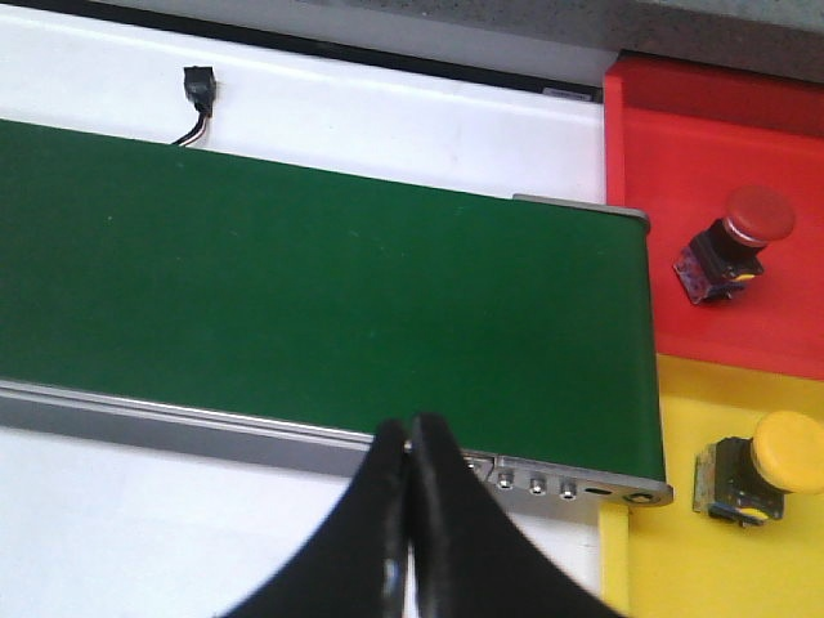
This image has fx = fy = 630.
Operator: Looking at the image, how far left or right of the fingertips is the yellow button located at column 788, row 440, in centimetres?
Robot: 16.7cm to the right
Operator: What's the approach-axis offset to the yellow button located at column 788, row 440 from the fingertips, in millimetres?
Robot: 149mm
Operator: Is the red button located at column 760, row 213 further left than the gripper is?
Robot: no
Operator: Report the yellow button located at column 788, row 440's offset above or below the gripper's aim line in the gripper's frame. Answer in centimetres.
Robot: 9.2cm down
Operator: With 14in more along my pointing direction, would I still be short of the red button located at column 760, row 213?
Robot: no
